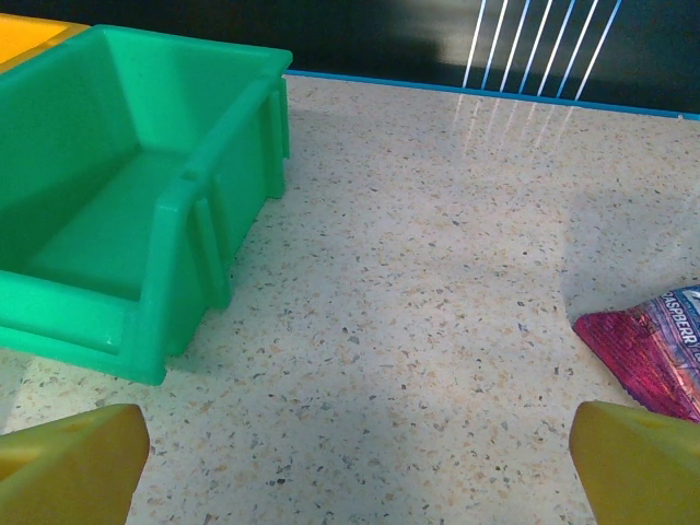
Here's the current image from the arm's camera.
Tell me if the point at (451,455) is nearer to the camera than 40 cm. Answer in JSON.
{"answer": true}
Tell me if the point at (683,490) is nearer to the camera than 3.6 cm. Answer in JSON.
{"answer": false}
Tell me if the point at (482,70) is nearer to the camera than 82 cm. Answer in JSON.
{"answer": true}
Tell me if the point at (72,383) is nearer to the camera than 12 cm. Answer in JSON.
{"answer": false}
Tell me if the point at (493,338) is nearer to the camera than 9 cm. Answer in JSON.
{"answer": false}
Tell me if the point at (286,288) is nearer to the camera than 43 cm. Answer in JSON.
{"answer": true}
